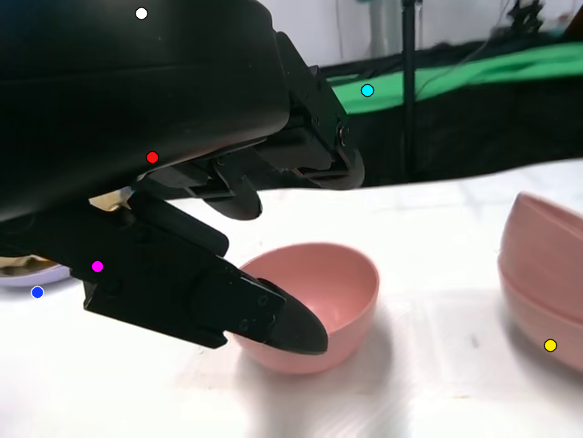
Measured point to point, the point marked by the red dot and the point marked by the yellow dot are 25 cm apart.
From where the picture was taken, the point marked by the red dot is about 7 cm away.
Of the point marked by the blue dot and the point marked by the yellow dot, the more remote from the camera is the point marked by the blue dot.
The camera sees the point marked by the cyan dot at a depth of 81 cm.
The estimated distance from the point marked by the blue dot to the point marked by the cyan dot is 72 cm.
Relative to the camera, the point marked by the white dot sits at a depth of 6 cm.
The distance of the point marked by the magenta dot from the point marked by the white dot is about 5 cm.
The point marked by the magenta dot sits 8 cm from the camera.
